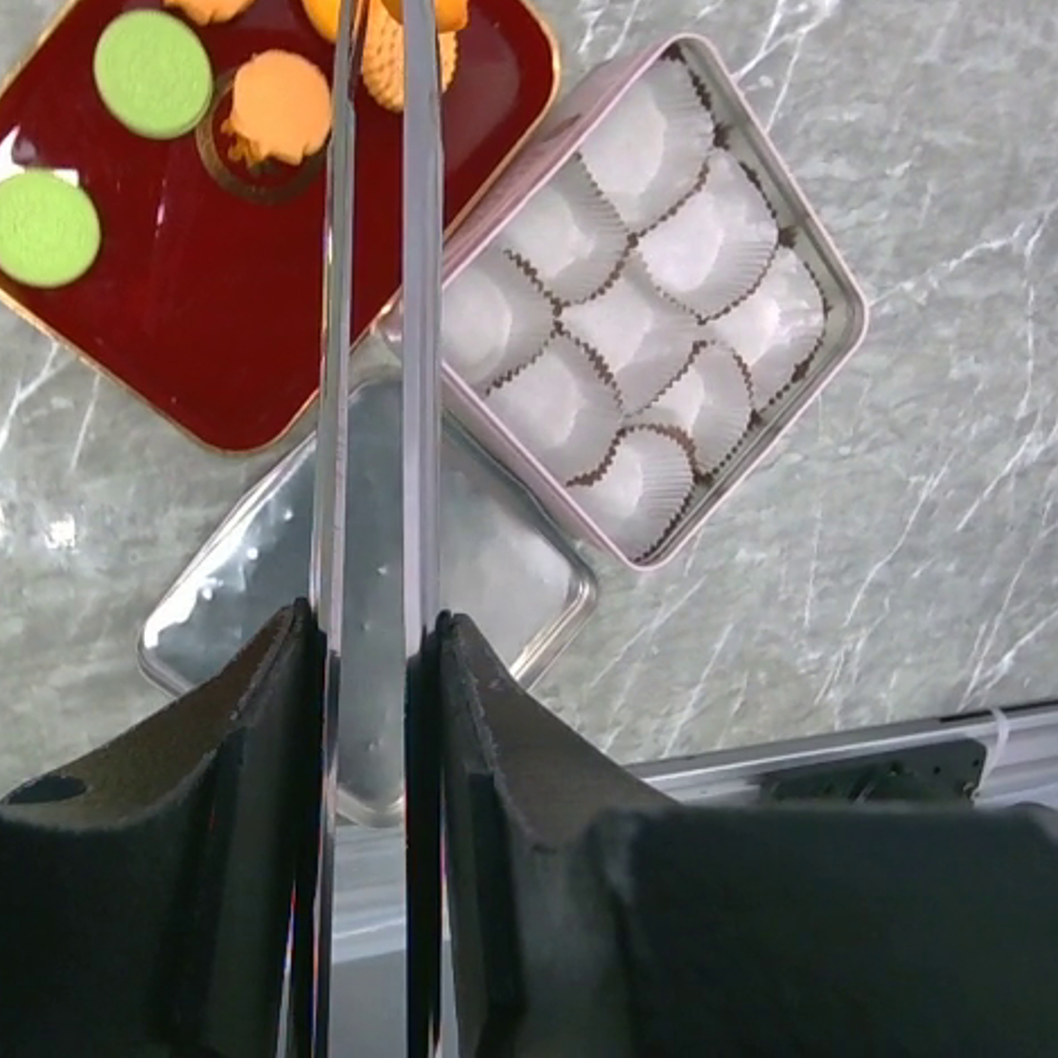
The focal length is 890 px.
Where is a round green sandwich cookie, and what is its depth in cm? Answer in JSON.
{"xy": [154, 71], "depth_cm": 34.4}
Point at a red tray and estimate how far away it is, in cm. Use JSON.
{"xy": [195, 307], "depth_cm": 38.1}
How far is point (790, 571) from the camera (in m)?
0.54
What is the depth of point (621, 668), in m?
0.52
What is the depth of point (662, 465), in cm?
46.0
